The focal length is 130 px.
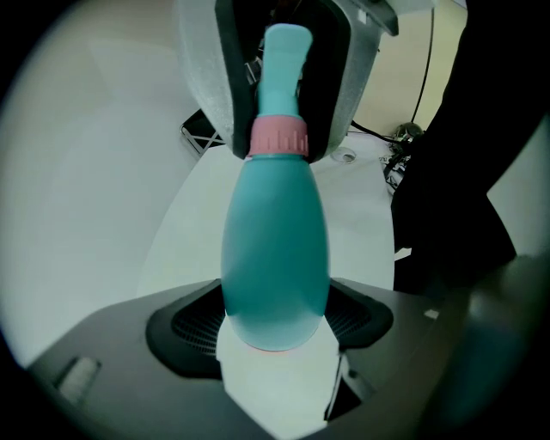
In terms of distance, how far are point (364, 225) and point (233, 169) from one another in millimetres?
363

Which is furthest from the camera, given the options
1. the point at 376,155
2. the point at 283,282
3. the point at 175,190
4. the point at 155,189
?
the point at 175,190

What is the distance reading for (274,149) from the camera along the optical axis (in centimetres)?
6.3

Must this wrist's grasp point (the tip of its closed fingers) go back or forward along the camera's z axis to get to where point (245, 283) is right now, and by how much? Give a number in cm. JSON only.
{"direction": "back", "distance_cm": 5.2}

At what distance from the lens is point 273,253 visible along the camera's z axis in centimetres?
5.6

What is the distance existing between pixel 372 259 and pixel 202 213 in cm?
39.0

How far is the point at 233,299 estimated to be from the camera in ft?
0.199

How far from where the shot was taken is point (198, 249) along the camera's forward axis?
27.2 cm

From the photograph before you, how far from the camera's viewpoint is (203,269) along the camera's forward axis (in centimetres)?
24.8

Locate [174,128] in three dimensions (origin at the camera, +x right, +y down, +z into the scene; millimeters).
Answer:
(-846, -755, 796)

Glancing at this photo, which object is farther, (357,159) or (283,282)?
(357,159)

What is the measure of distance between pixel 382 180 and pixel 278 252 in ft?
1.026

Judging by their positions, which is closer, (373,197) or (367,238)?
(367,238)

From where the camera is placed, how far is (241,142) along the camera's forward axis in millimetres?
61

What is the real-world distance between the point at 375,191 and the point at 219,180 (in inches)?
15.76

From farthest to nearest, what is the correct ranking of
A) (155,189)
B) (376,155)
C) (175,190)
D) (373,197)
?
(175,190)
(155,189)
(376,155)
(373,197)

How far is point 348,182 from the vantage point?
0.832 feet

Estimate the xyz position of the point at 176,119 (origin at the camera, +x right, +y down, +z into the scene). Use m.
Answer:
(-0.841, -0.838, 0.783)

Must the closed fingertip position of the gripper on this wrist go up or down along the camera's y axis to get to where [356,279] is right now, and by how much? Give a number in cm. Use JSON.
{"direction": "down", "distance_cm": 4.5}

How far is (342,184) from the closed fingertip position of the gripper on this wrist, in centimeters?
23.6

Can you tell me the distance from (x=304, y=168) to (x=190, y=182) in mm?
479

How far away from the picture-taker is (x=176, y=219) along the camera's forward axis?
0.339 meters

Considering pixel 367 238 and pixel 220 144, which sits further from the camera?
pixel 220 144

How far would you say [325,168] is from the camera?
285mm

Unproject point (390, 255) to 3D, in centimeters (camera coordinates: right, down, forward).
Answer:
(19.6, 6.5, 17.3)

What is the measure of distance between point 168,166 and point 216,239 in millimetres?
1043

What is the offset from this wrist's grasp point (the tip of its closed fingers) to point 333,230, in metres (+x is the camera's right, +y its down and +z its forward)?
(0.096, -0.030, 0.110)
